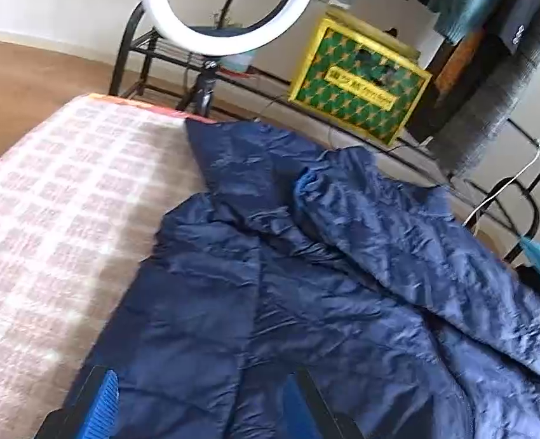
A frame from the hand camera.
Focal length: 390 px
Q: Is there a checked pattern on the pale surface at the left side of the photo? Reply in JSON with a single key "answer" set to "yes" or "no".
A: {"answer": "yes"}
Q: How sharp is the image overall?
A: Somewhat soft, with smeared fine detail
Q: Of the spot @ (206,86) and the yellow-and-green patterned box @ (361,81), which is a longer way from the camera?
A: the yellow-and-green patterned box
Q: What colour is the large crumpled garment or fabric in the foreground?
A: Dark navy blue
